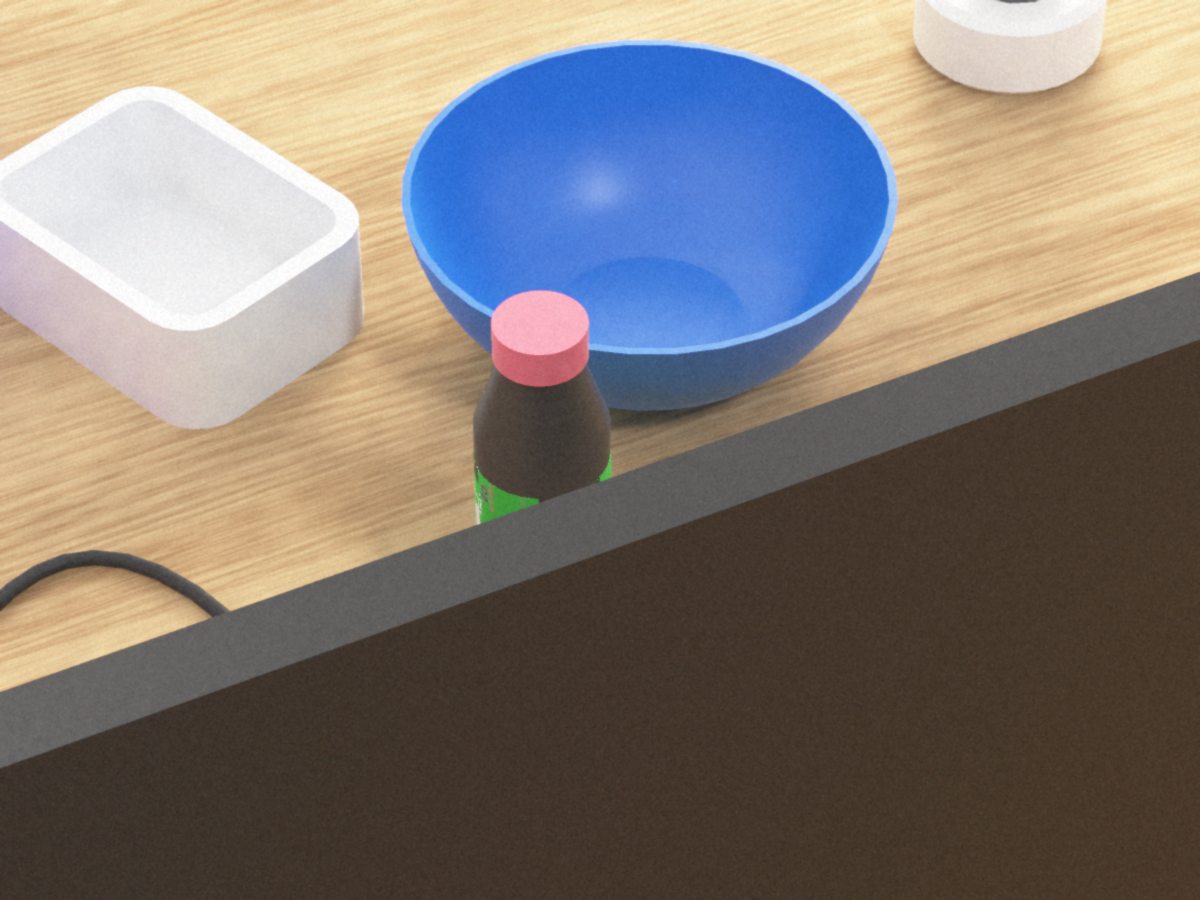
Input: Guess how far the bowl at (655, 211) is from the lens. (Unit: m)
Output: 1.39 metres.
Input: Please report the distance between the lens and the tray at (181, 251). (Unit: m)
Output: 1.38 metres.
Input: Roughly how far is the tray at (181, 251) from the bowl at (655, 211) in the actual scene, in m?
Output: 0.18 metres.
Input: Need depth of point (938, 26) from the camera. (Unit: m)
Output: 1.45 metres.
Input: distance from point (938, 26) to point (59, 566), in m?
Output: 0.42 metres.
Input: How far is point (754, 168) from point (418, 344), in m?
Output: 0.14 metres.
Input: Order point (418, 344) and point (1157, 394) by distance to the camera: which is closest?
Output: Point (1157, 394).
